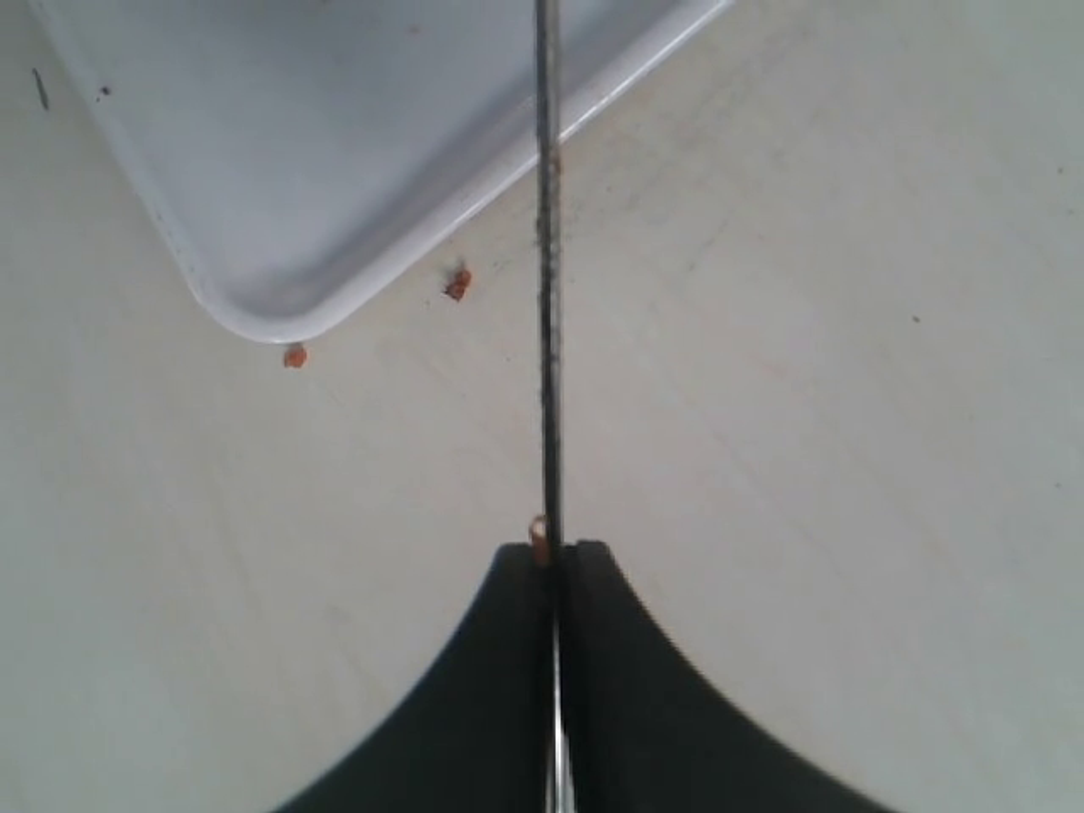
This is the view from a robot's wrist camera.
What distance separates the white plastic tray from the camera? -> 9.0 in
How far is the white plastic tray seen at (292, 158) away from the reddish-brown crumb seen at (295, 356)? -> 2.1 in
